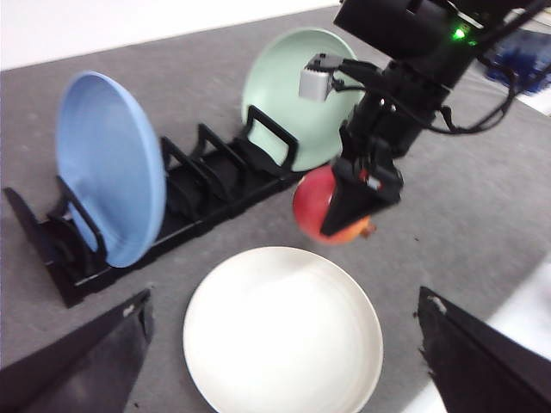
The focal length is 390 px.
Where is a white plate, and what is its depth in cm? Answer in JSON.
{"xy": [284, 337], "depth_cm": 42.0}
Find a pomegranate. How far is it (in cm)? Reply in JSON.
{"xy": [316, 187], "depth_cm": 40.3}
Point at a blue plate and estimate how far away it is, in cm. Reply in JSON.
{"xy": [109, 159], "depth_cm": 44.6}
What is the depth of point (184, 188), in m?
0.535
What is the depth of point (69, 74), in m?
0.697
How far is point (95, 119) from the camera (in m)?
0.438
